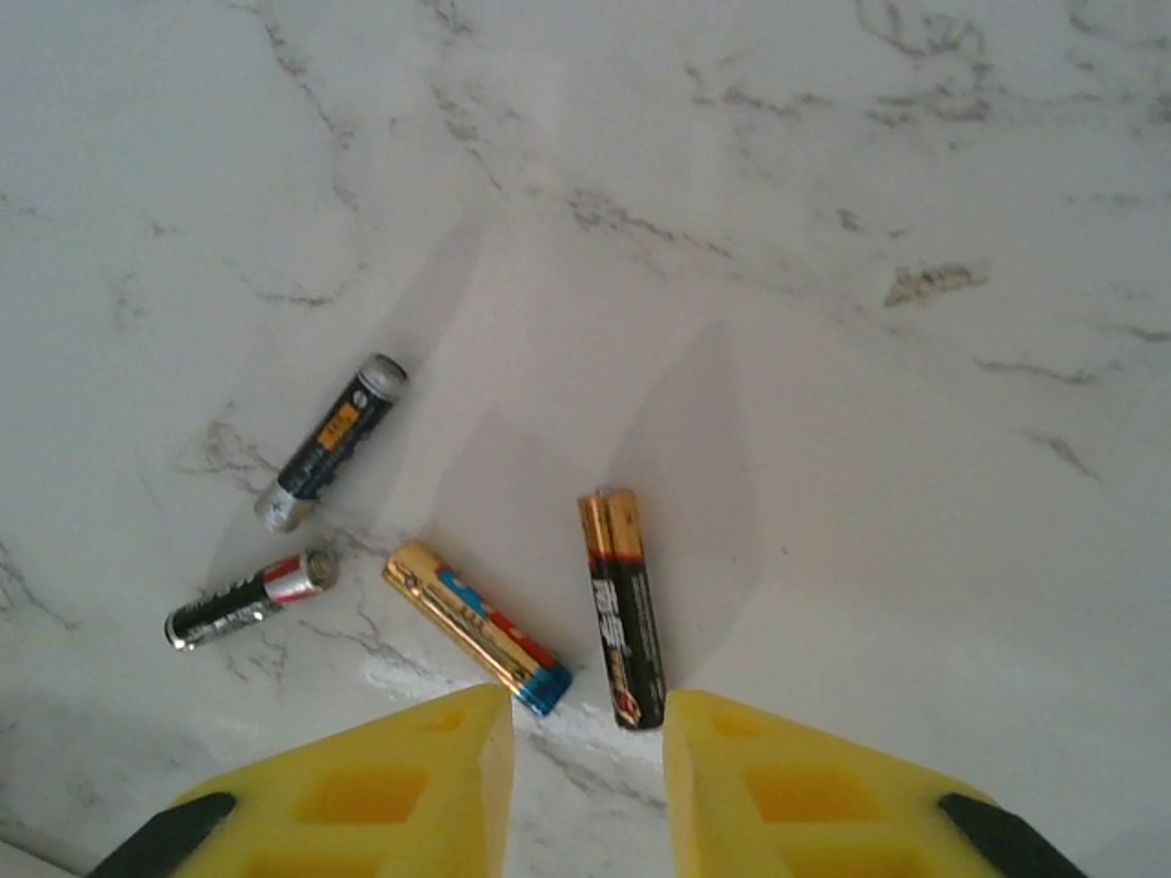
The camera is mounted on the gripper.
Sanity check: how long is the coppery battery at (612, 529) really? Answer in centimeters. About 4.3 centimeters, I think.
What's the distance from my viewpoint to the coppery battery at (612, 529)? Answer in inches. Approximately 4.9 inches.
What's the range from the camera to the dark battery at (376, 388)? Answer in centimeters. The camera is 13.6 centimeters from the dark battery at (376, 388).
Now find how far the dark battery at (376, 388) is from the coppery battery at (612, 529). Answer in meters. Roughly 0.052 meters in a straight line.
